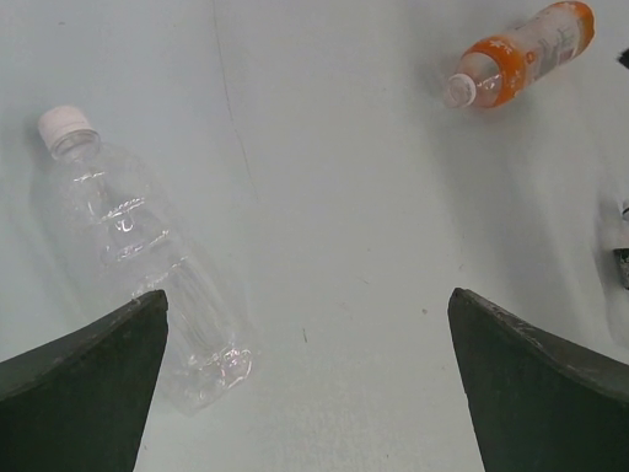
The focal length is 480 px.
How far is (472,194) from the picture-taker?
0.45 meters

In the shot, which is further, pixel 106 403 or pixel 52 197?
pixel 52 197

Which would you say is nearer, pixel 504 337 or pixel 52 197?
pixel 504 337

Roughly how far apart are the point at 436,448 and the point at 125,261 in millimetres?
262

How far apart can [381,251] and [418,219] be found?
51 mm

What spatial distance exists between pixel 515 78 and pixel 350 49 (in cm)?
15.9

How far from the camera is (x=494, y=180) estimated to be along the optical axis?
46.9 cm

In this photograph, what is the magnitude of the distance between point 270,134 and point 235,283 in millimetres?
134

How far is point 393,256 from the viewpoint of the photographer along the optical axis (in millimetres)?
399

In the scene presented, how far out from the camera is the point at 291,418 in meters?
0.33

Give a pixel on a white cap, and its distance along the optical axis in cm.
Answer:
(68, 129), 30.5 cm

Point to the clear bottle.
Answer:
(144, 273)

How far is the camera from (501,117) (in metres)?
0.51

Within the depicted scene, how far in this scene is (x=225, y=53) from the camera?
0.42 meters

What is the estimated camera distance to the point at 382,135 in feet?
1.46

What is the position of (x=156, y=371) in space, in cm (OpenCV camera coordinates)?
(-4.7, 4.0, 14.2)

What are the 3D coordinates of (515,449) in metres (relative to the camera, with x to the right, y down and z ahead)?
(0.044, 0.047, 0.104)

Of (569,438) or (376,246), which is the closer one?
(569,438)

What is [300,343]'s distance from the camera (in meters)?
0.35
